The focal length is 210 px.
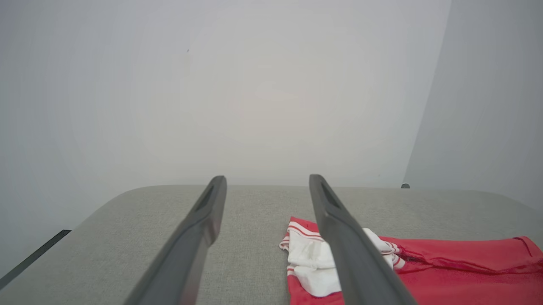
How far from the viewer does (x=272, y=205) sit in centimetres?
44.9

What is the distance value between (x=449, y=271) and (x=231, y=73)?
0.656 metres

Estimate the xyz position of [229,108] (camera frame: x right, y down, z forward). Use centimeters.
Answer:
(-13.3, -12.6, 68.3)

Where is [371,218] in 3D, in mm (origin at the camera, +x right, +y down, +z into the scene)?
(197, 139, 402)

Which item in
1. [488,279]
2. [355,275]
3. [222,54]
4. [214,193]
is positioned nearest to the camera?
[355,275]

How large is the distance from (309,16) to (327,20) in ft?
0.176

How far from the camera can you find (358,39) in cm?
61.2

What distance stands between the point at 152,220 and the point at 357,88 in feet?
2.171

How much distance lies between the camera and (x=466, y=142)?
0.718m

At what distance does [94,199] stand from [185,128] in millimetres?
487

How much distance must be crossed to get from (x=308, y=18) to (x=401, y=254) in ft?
1.987

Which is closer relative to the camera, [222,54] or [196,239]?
[196,239]

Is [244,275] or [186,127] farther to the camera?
[186,127]

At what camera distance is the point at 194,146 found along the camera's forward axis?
725 millimetres

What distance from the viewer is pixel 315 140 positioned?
0.729m

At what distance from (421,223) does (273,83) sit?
51.9cm

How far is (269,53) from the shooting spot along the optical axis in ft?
2.042

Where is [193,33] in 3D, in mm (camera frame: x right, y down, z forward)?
(-223, -332, 599)

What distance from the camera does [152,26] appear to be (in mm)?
590

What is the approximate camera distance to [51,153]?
0.727 m

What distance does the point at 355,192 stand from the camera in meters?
0.507

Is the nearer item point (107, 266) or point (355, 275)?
point (355, 275)

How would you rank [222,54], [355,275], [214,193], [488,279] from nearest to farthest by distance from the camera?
[355,275]
[214,193]
[488,279]
[222,54]
